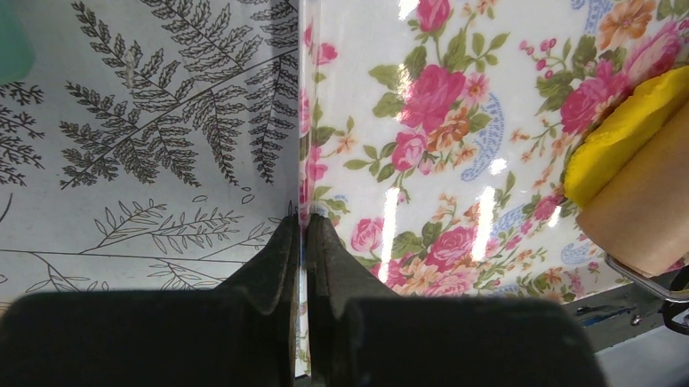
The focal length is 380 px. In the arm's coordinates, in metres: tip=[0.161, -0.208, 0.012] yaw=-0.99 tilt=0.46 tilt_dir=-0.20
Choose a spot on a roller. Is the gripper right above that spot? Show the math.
Roller: at (646, 209)
Where the gripper would land: (305, 220)
Error right in the image: about 0.145 m
Error up in the image: about -0.004 m
Image right, in the arm's axes = (cos(yaw), sin(yaw)) = (cos(-0.99), sin(-0.99)) = (0.549, -0.836)
Image up, in the arm's axes = (-sin(yaw), cos(yaw)) = (0.836, 0.549)
Move = error right * image right + error up * image up = 0.145 * (0.549, -0.836) + (-0.004) * (0.836, 0.549) = (0.076, -0.123) m
New position = tip + move = (0.161, -0.208) + (0.076, -0.123) = (0.237, -0.331) m
Distance to move = sqrt(0.076^2 + (-0.123)^2) = 0.145 m
Lined up (within 0.02 m)? 0.145 >= 0.02, so no
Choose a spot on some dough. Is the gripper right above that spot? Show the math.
Dough: at (620, 134)
Where the gripper would land: (305, 220)
Error right in the image: about 0.144 m
Error up in the image: about 0.022 m
Image right, in the arm's axes = (cos(yaw), sin(yaw)) = (cos(-0.99), sin(-0.99)) = (0.549, -0.836)
Image up, in the arm's axes = (-sin(yaw), cos(yaw)) = (0.836, 0.549)
Move = error right * image right + error up * image up = 0.144 * (0.549, -0.836) + 0.022 * (0.836, 0.549) = (0.097, -0.108) m
New position = tip + move = (0.161, -0.208) + (0.097, -0.108) = (0.258, -0.316) m
Distance to move = sqrt(0.097^2 + (-0.108)^2) = 0.145 m
Lined up (within 0.02 m)? 0.145 >= 0.02, so no
